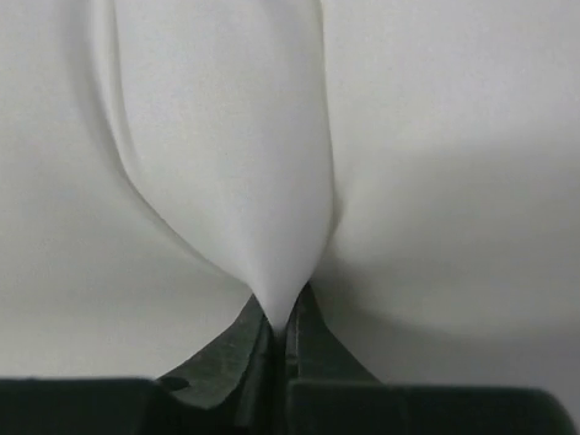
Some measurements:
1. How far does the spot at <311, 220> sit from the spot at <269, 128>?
30 mm
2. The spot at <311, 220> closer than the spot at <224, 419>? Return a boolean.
False
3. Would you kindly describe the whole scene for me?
A close-up view shows pale white or light grey fabric filling most of the frame. The material is gathered into folds that narrow to a pinched point between dark gripper fingers at the bottom. Soft shadows fall across the cloth, especially on the right side.
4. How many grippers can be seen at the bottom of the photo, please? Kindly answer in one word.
One
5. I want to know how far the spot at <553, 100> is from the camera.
About 122 mm.
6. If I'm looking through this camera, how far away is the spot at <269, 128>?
Roughly 146 mm.
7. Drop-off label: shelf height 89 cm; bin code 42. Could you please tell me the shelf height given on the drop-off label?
The shelf height on the label is 89 cm.
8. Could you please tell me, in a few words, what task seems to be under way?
Gripping or lifting some fabric
